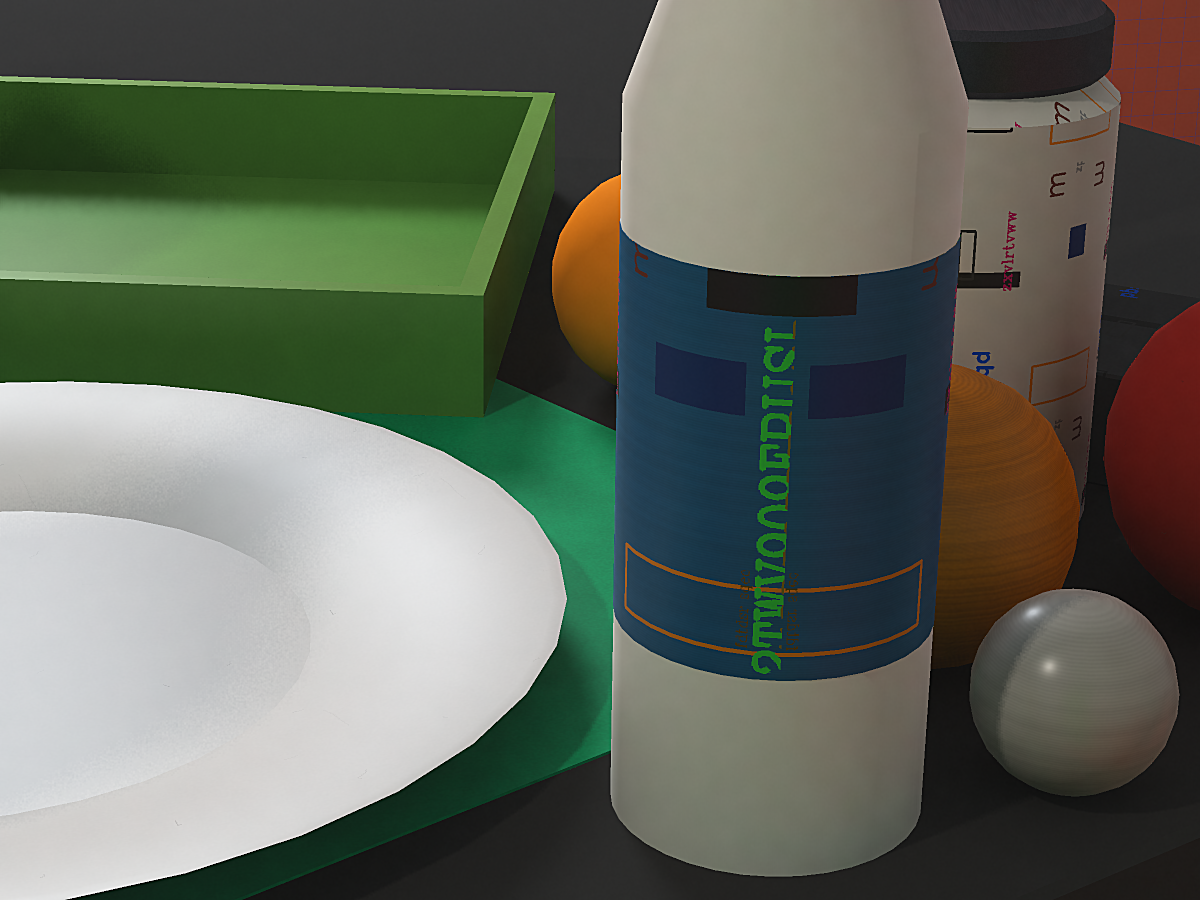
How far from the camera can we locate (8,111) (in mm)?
882

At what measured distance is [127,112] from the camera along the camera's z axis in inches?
34.63

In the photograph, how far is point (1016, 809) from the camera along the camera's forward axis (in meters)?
0.493

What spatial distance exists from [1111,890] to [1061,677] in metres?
0.041

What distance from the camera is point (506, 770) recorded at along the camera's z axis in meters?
0.503

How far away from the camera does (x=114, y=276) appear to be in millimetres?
680

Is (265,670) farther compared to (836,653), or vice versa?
(265,670)

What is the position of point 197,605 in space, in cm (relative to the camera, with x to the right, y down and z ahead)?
(-8.8, 3.4, 56.2)

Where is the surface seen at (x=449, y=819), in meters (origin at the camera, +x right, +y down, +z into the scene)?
(-0.029, 0.070, 0.486)

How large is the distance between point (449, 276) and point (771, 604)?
0.354 m

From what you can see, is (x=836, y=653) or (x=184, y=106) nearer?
(x=836, y=653)

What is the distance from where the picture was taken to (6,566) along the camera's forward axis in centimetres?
58.0

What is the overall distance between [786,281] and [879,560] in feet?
0.184

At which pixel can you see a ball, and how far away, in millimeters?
[1074, 692], 476 millimeters

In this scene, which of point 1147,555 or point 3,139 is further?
point 3,139

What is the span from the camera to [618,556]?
1.545ft

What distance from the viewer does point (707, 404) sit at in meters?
0.439

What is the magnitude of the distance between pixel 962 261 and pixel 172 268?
0.310 meters
